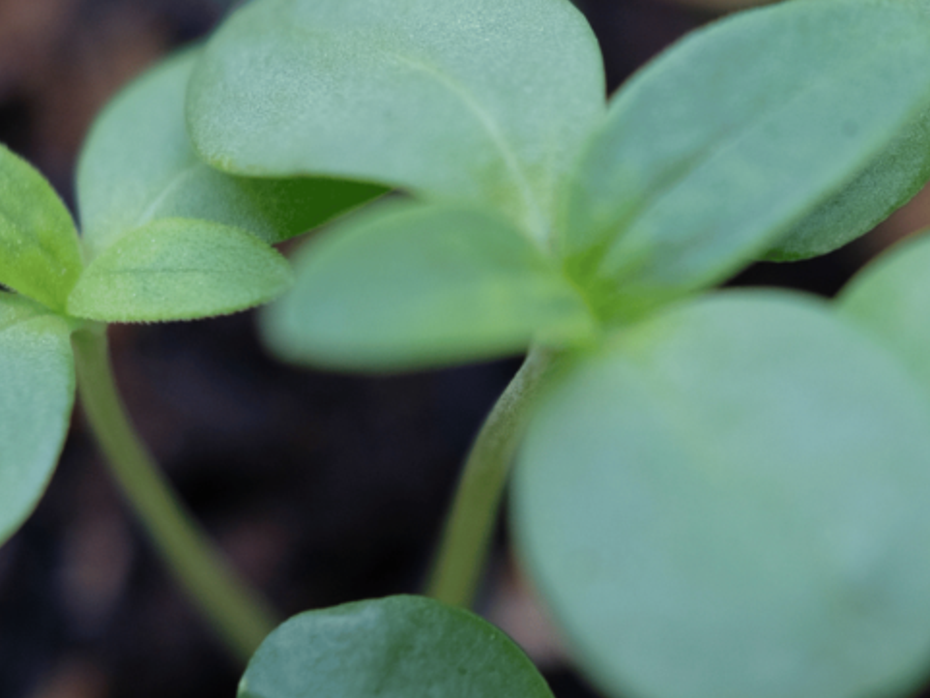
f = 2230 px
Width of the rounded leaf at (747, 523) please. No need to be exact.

16 millimetres.

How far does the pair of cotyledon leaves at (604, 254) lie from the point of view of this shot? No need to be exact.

86 millimetres.

